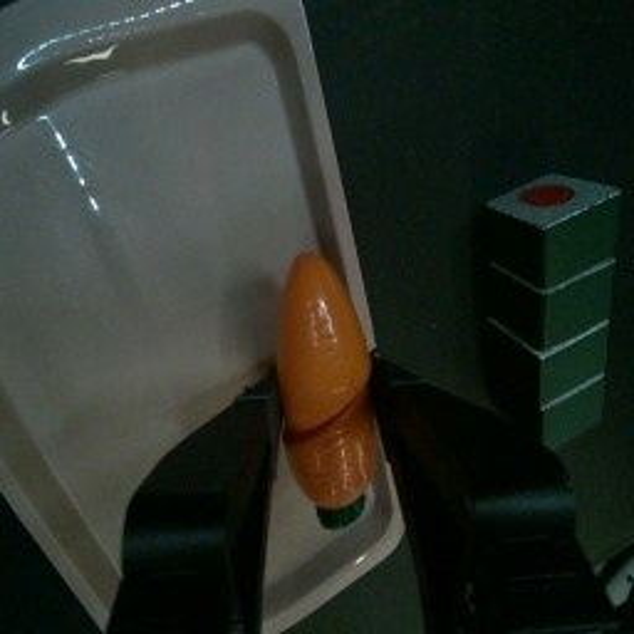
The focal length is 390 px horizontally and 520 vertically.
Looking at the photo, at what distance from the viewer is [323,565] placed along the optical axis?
0.657 ft

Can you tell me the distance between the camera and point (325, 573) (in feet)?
0.656

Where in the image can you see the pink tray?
(137, 273)

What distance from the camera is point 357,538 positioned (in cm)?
20.5

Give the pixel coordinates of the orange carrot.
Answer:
[323, 360]
